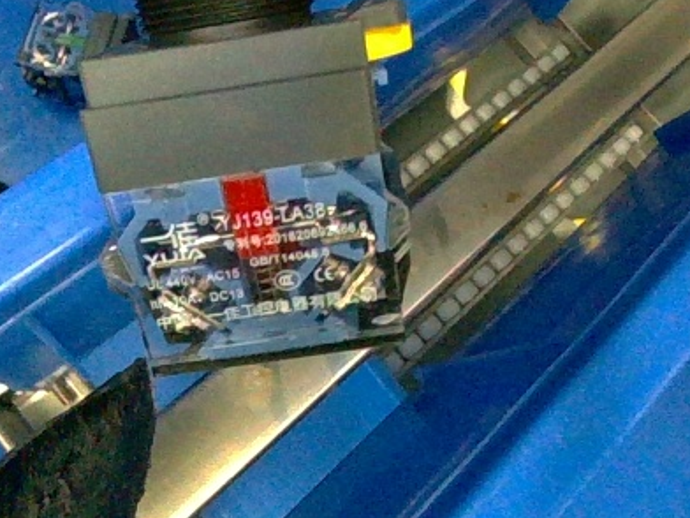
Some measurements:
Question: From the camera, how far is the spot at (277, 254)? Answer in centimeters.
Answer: 10.4 centimetres.

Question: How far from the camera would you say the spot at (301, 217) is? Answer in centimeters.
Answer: 10.2 centimetres.

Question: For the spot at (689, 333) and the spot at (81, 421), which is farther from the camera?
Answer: The spot at (689, 333).

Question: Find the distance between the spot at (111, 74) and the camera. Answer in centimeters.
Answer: 9.4 centimetres.

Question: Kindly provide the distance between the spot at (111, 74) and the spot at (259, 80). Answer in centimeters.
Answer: 2.0 centimetres.

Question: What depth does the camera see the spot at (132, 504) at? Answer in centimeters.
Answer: 9.7 centimetres.

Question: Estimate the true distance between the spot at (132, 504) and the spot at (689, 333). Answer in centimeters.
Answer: 12.3 centimetres.

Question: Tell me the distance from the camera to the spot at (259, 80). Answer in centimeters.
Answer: 9.4 centimetres.

